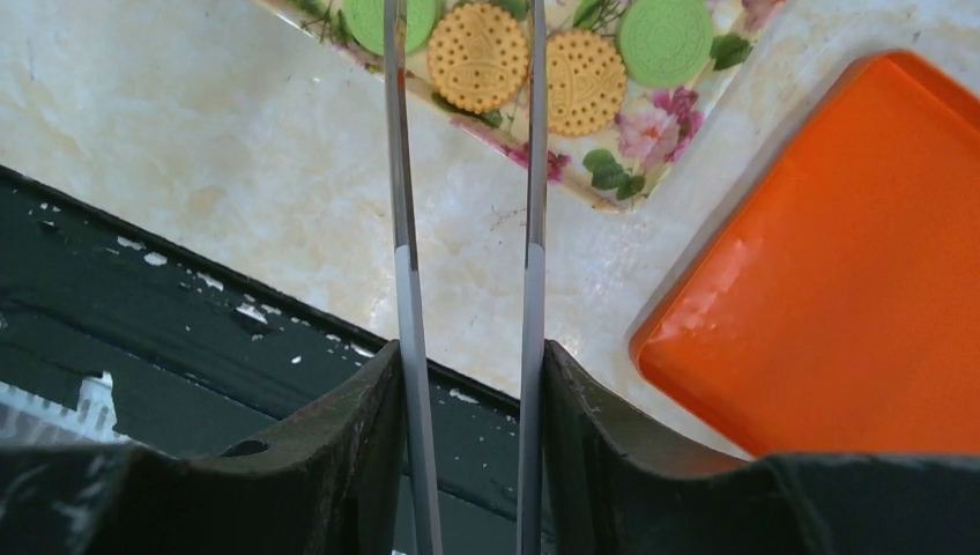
Quick one: in the image, is the black base rail at (173, 347) right of the orange cookie at (477, 56) or left of it?
A. left B. right
Answer: A
To drag the black base rail at (173, 347) across to the orange cookie at (477, 56), does it go up or down in the image?
A. down B. up
Answer: B
